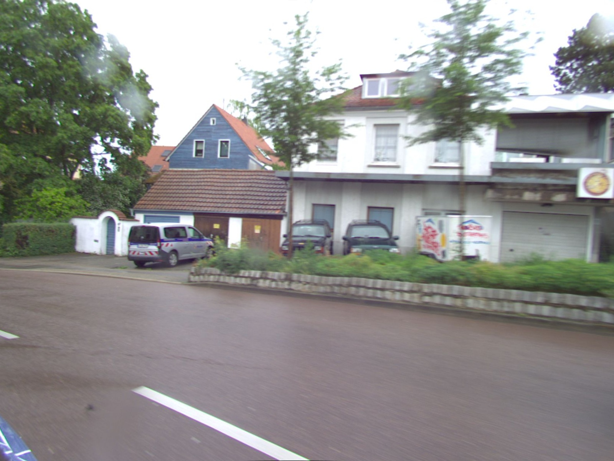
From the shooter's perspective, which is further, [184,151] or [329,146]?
[184,151]

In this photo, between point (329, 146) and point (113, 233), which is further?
point (113, 233)

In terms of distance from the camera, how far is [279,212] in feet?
60.3

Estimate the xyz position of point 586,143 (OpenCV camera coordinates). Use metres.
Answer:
(11.31, -3.42, 15.84)

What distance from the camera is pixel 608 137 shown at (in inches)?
580

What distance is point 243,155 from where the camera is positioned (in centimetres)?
3229

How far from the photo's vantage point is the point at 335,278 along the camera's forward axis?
767 centimetres

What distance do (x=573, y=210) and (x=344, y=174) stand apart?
8917 millimetres

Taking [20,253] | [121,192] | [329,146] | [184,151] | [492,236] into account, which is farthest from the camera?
[184,151]

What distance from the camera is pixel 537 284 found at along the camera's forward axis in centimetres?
594

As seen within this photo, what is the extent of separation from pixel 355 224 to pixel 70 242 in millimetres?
15189

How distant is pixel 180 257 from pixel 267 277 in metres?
8.69

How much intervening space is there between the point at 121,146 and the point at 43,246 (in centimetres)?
850

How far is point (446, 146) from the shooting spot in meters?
16.8

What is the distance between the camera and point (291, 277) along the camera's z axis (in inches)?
325

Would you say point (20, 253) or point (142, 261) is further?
point (20, 253)

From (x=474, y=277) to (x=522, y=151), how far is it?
12.5m

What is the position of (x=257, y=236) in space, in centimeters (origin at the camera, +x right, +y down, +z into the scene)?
(-243, 29, 1869)

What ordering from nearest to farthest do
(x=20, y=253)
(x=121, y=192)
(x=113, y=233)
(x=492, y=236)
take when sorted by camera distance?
(x=492, y=236) < (x=20, y=253) < (x=113, y=233) < (x=121, y=192)

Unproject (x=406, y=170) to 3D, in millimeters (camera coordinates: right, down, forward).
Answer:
(4335, -2531, 16830)

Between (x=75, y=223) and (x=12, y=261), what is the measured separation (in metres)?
5.08

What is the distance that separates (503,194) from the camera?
14566mm

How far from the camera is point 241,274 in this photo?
29.5ft
